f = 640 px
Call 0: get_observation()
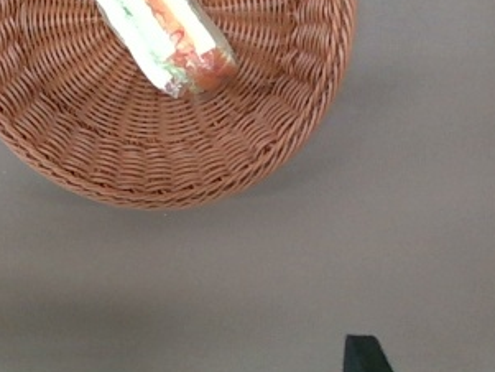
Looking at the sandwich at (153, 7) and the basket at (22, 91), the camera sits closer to the sandwich.
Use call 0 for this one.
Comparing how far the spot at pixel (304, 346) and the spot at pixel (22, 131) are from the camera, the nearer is the spot at pixel (22, 131).
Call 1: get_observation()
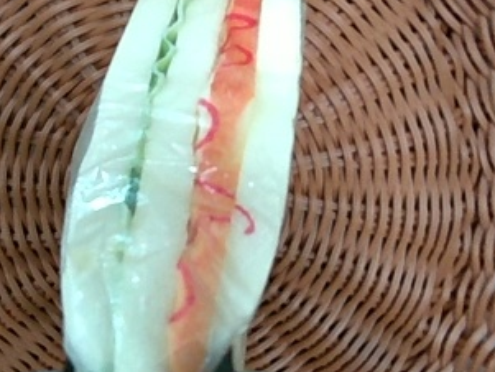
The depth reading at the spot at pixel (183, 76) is 6.2 in.
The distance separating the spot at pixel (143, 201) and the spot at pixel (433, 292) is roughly 5.3 in.
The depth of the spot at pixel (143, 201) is 5.7 in.
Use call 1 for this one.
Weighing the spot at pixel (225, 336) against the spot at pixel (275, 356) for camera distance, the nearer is the spot at pixel (225, 336).
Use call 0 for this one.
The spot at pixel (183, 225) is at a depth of 22.1 in.
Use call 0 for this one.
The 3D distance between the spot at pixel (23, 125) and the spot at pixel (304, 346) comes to 12.7 in.
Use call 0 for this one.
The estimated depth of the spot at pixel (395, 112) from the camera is 21.0 in.
